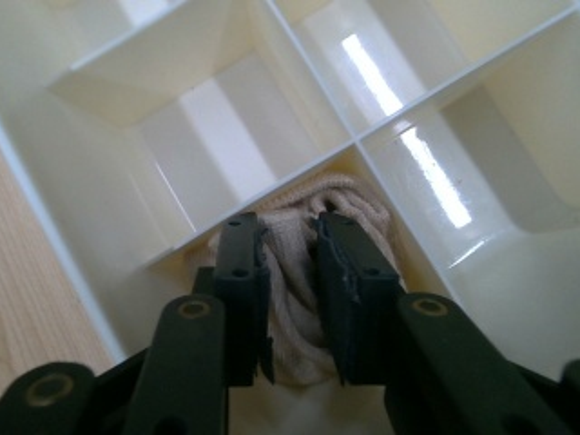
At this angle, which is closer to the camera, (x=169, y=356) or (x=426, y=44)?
(x=169, y=356)

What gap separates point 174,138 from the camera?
14.9cm

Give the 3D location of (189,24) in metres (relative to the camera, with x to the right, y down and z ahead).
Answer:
(-0.030, -0.057, 0.114)

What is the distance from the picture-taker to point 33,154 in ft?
0.262

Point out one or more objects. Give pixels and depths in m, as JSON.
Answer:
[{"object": "white plastic divided tray", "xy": [40, 182], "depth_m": 0.077}]

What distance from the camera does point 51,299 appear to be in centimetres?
15.0

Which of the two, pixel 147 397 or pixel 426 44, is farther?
pixel 426 44

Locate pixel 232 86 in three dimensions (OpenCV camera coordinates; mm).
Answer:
(-22, -50, 150)

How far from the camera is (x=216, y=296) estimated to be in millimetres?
73

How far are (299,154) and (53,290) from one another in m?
0.112

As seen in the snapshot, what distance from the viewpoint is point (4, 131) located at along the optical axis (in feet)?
0.242

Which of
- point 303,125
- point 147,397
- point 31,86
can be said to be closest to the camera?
point 147,397

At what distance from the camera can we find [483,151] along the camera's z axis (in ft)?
0.488

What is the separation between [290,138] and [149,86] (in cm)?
5.4

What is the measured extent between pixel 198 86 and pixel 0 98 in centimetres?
7.9

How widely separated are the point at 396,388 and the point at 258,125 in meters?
0.106

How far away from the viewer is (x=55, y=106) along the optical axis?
0.105 m

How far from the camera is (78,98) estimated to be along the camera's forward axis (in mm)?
116
